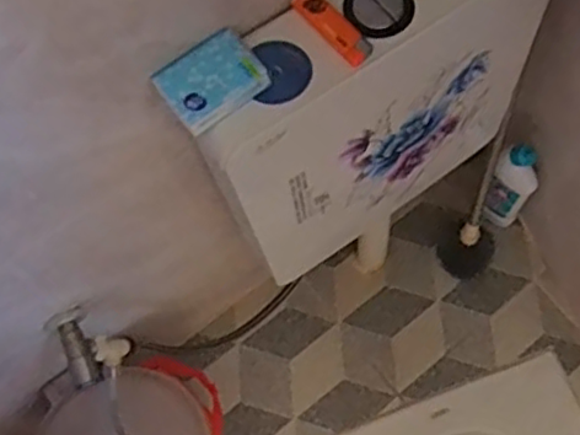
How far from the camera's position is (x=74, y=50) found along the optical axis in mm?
502

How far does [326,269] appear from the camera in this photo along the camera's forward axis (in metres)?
1.194

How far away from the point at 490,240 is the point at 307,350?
1.104ft

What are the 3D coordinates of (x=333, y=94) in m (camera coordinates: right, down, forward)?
(0.035, -0.098, 0.590)

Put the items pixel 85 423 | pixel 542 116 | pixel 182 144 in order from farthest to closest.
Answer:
pixel 542 116, pixel 85 423, pixel 182 144

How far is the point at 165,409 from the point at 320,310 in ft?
1.131

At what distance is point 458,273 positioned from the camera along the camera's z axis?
1171 millimetres

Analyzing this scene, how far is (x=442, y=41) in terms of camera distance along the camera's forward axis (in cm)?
63.1

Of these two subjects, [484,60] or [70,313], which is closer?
[484,60]

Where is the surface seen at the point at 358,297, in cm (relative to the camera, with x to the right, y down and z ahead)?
(10.8, 12.7, 118.0)

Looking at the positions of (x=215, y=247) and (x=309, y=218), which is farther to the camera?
(x=215, y=247)

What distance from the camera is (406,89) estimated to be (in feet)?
2.169

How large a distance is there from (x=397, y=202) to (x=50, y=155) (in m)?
0.448

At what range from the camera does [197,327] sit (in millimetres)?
1146

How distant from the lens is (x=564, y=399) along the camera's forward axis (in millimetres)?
1122

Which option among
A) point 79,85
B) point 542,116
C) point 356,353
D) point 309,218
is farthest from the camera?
point 356,353

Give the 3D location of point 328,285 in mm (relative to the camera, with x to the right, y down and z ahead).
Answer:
(62, 108, 1188)

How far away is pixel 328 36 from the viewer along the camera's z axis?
1.939 ft

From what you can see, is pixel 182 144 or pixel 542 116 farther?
pixel 542 116

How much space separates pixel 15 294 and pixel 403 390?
626mm

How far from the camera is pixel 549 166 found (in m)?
1.085

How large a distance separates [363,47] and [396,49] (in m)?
0.029

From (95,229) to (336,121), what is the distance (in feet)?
0.821
